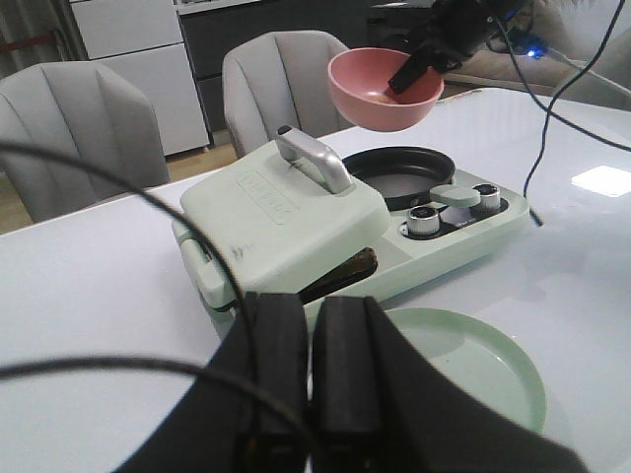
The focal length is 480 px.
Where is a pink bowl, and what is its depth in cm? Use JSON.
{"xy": [360, 73], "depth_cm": 61.1}
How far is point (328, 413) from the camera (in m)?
0.08
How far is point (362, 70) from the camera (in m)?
0.61
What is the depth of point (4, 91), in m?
1.47
